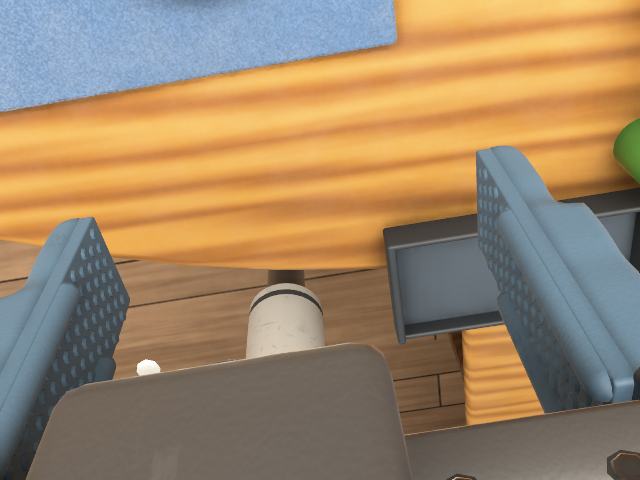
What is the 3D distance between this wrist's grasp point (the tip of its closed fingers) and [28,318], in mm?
65

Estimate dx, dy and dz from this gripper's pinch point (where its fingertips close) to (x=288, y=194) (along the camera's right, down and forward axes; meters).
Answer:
(-0.017, -0.033, 0.322)

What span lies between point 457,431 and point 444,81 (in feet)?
1.299

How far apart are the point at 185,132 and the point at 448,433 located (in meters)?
0.406

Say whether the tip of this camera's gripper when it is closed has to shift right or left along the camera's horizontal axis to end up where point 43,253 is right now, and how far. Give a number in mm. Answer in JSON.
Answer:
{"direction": "left", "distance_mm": 56}

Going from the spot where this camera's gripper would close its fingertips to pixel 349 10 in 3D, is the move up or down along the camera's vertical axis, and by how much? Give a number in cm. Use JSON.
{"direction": "up", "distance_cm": 14.5}

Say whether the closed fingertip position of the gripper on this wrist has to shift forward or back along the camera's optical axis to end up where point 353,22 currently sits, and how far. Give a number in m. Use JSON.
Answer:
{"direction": "forward", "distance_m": 0.243}

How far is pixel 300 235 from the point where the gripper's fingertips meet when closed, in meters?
0.343

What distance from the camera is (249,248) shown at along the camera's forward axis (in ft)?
1.659

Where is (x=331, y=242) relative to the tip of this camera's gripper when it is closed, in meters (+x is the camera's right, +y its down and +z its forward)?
(0.017, 0.005, 0.348)

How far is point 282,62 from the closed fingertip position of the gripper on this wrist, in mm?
281

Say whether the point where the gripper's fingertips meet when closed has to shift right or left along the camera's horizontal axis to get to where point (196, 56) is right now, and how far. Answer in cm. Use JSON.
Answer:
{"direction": "left", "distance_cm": 7.5}

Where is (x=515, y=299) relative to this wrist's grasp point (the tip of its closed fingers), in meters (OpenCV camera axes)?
(0.049, 0.015, -0.028)

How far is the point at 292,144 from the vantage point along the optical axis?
0.458 m

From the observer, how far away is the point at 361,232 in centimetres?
50.2

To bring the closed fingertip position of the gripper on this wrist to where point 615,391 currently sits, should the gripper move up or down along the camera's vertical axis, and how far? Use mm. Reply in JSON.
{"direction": "down", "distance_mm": 24}

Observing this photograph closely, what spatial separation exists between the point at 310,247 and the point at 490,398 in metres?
0.732

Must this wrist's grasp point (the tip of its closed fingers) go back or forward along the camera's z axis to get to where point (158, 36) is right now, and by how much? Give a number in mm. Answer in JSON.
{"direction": "forward", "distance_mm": 242}

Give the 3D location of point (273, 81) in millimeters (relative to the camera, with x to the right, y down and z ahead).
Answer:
(-33, -111, 431)

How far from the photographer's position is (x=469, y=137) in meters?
0.461
